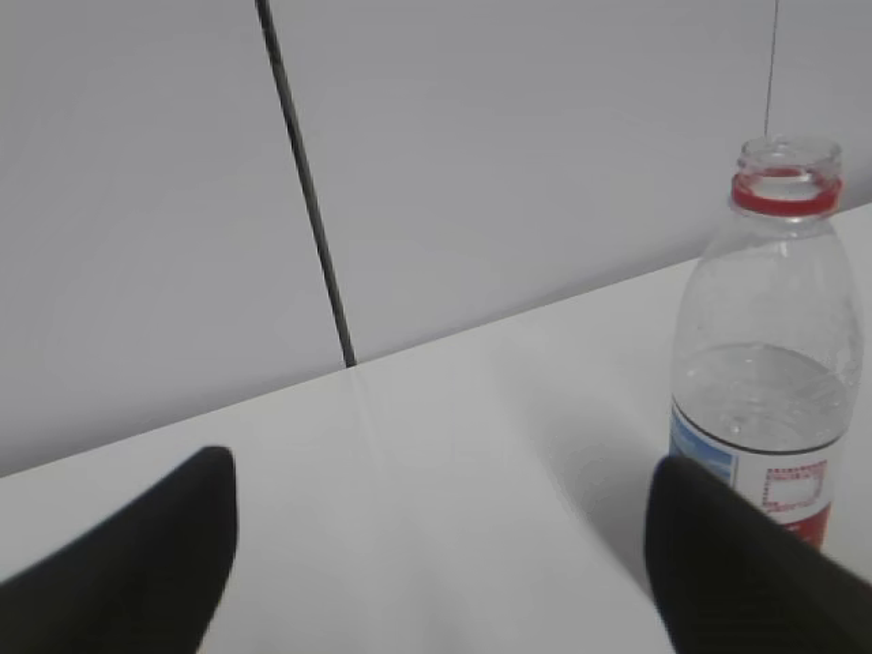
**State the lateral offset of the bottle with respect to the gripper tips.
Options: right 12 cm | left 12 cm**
right 12 cm

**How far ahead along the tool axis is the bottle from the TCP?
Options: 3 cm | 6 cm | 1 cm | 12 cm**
12 cm

